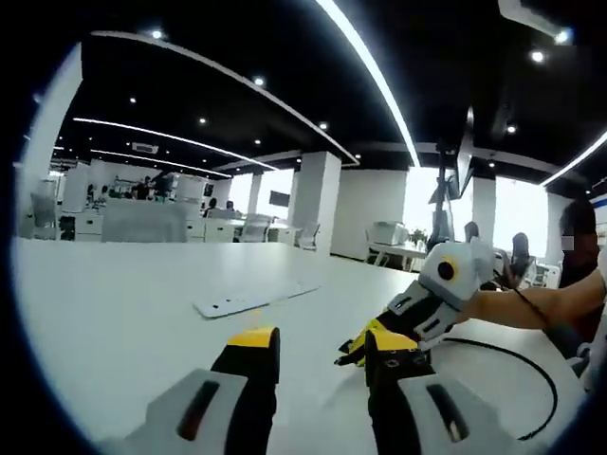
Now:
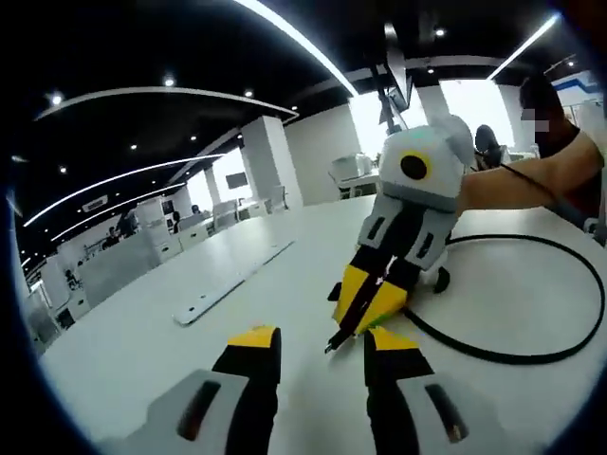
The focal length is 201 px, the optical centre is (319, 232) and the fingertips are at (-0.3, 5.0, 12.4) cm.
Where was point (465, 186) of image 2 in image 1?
[476, 297]
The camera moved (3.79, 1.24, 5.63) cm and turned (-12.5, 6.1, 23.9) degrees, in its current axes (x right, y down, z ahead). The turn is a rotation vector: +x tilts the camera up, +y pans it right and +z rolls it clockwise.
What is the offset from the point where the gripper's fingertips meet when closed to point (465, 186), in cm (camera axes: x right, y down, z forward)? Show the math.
Match in image 1: (476, 297)
Lens distortion: too large to triangulate
Estimated depth ≈ 19.3 cm
Right of the camera ≈ 17.8 cm
Down from the camera ≈ -5.7 cm
Offset = (right, down, depth) − fingertips = (17.8, -5.7, 19.3) − (-0.3, 5.0, 12.4) = (18.1, -10.7, 6.9) cm
Is that point where the fingertips would close? no
